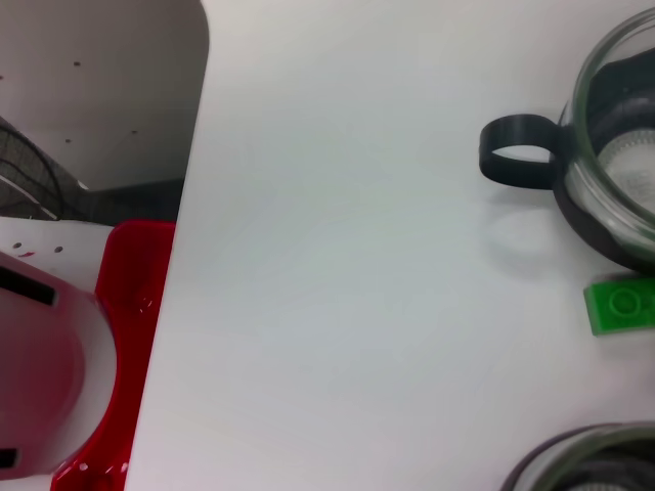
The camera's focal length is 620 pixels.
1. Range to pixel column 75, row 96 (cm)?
80.8
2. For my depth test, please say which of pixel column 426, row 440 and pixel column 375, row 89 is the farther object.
pixel column 375, row 89
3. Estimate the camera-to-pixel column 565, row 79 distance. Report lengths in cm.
23.2
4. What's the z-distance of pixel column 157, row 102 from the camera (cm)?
82.1
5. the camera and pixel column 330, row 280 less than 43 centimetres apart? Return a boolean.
true
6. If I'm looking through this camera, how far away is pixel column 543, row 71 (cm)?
23.4
